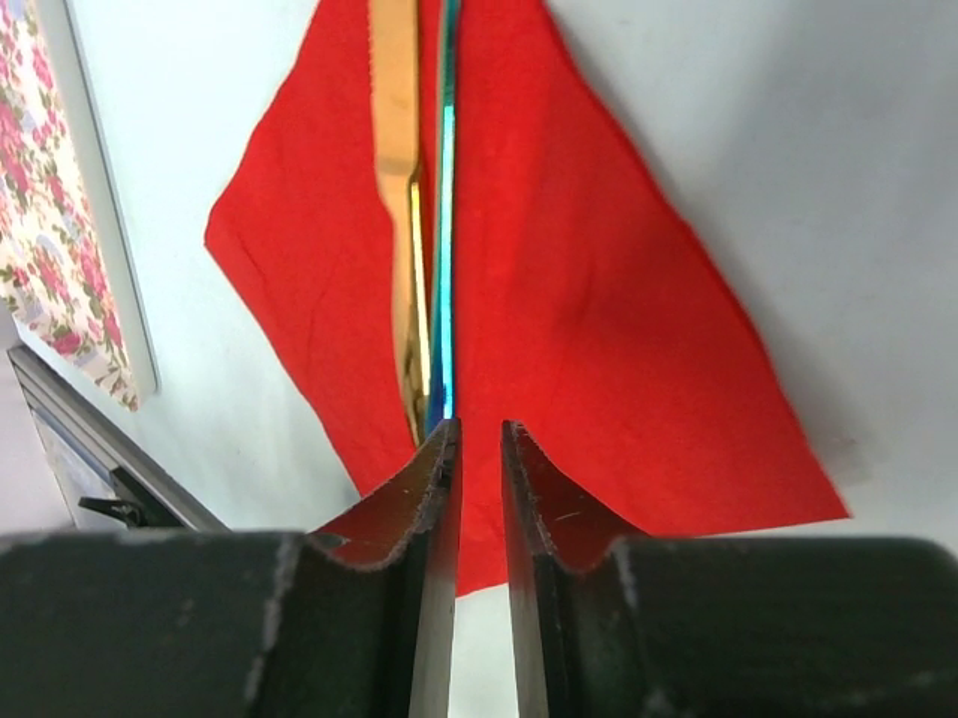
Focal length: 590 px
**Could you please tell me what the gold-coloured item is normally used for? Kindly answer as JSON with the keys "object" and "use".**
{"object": "gold-coloured utensil", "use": "cutting or spreading food"}

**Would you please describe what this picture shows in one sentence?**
A dark two-fingered gripper is above a red napkin on a pale surface, with a gold-coloured utensil and a shiny blue one lying side by side on it and a floral-patterned item off to the left.

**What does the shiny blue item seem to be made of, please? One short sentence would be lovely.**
It seems to be made of shiny metal.

**from the fingertips, is the orange knife near (397, 196) under 0.04 m away**
no

